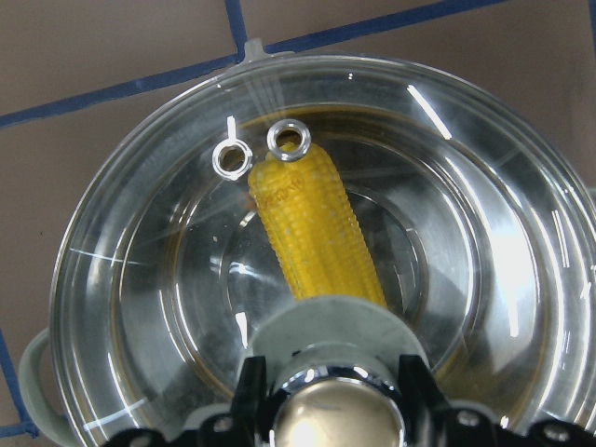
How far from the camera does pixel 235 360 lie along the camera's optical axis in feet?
0.943

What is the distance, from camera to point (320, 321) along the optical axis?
0.484 feet

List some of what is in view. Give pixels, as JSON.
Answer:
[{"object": "glass lid", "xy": [484, 185]}]

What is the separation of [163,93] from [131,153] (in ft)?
0.476

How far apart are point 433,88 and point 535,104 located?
0.545 feet

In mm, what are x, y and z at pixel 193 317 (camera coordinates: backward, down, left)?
(-275, 59, 68)

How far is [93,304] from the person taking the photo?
0.663 feet

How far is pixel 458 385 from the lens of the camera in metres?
0.264

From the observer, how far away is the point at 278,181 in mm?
221

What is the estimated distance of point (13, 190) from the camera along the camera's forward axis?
32.7 cm

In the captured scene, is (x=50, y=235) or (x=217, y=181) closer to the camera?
(x=217, y=181)

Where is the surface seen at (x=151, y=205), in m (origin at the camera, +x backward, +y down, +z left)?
(-0.206, -0.009, 0.071)

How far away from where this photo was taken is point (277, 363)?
0.144 meters

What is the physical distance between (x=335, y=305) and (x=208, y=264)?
14.4 centimetres

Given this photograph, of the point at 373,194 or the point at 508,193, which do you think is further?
the point at 373,194

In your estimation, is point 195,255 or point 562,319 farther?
point 195,255

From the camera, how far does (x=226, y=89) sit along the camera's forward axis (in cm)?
18.2

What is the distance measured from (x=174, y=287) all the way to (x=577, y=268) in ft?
0.690
